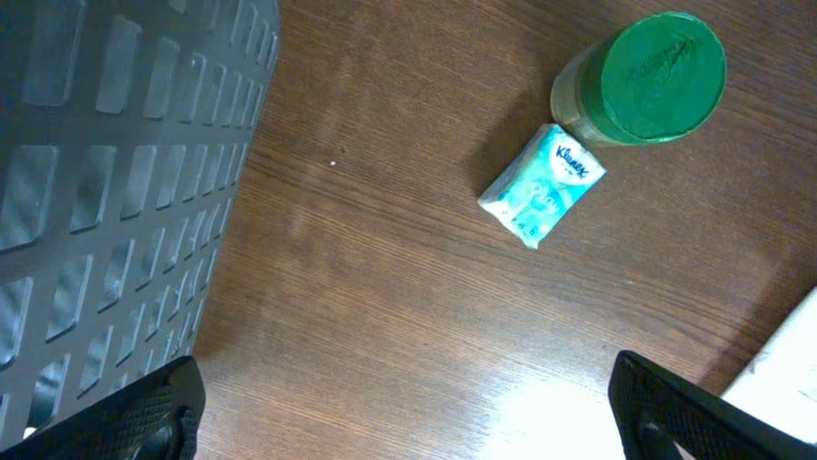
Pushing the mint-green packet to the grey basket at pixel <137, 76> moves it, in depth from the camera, closer
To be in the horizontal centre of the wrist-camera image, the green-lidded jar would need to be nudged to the left.
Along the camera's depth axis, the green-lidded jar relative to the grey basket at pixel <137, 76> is farther.
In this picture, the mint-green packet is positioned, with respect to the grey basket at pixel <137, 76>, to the right.
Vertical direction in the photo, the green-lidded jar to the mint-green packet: down.
